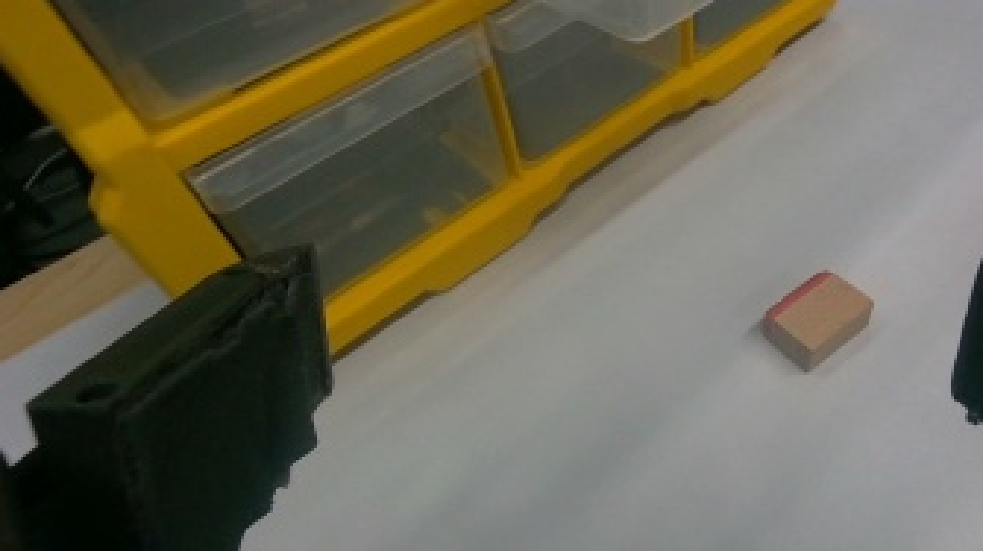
What is the distance between the camera and the small wooden block?
A. 38 cm
B. 24 cm
-> B
Set the gripper width for the small wooden block: how wide is it?
A. 5 cm
B. 3 cm
-> B
What's the end-to-end length of the small wooden block?
A. 18 cm
B. 4 cm
C. 8 cm
D. 39 cm
-> B
Depth reading at the organizer at <303, 86>?
A. 7 cm
B. 12 cm
C. 4 cm
D. 21 cm
-> D
